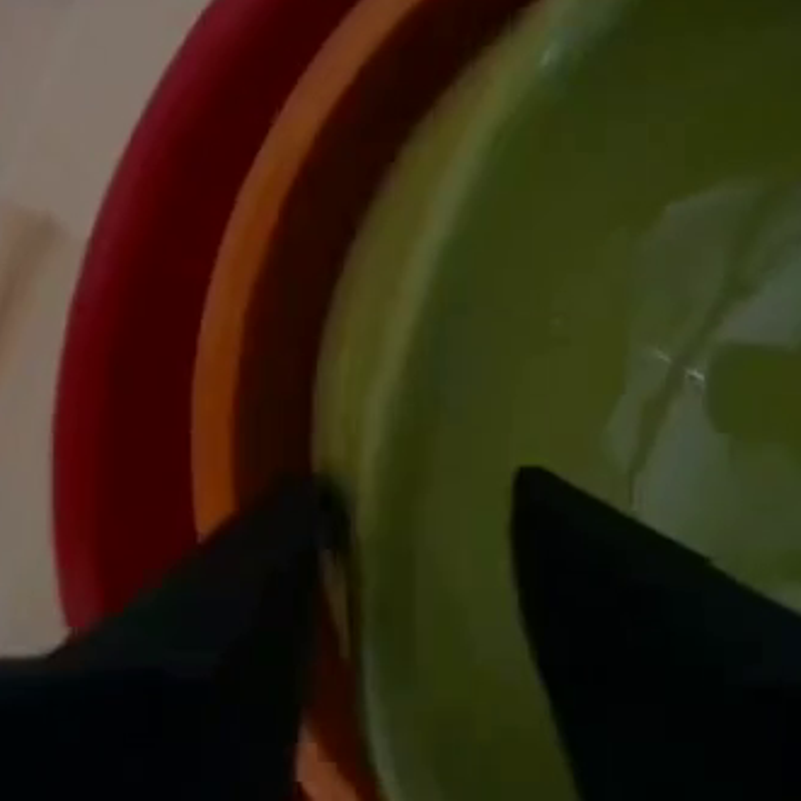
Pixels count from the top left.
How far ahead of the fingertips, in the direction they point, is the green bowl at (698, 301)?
2.1 in
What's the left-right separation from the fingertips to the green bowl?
2.2 in to the right
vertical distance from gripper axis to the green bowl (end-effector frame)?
0.6 in up
